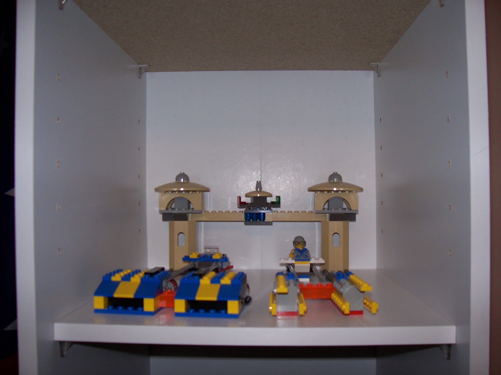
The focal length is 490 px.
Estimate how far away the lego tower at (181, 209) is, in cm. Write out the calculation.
Edge pixels: (183, 172), (174, 269)
True size ~ 11.2 cm
Apparent size = sqrt((183 - 174)**2 + (269 - 172)**2) = 97 px
Distance = focal length * true size / apparent size = 490 * 11.2 / 97 = 56.6 cm
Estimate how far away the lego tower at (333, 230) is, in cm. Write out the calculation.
Edge pixels: (329, 175), (348, 268)
True size ~ 10.9 cm
Apparent size = sqrt((348 - 329)**2 + (268 - 175)**2) = 95 px
Distance = focal length * true size / apparent size = 490 * 10.9 / 95 = 56.2 cm
